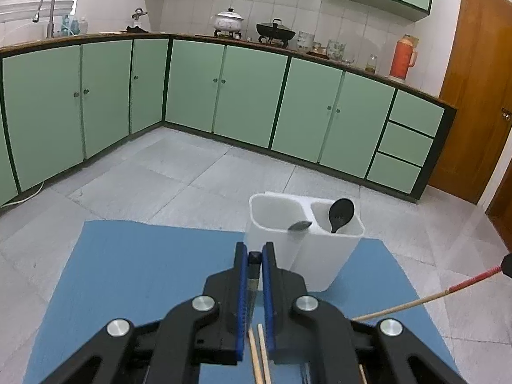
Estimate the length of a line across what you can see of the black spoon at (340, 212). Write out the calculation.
True span ≈ 4.2 cm
Endpoints: (329, 221), (353, 203)
Apparent span = √((353 − 329)² + (221 − 203)²) = 30 px
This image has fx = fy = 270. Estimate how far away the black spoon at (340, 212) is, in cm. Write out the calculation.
Depth = focal length × true span ÷ apparent span = 270 × 4.2 ÷ 30 = 37.8 cm
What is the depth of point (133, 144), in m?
1.834
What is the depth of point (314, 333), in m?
0.068
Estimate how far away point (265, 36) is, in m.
1.862
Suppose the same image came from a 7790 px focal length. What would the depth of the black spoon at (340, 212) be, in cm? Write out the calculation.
Depth = focal length × true span ÷ apparent span = 7790 × 4.2 ÷ 30 = 1090.6 cm
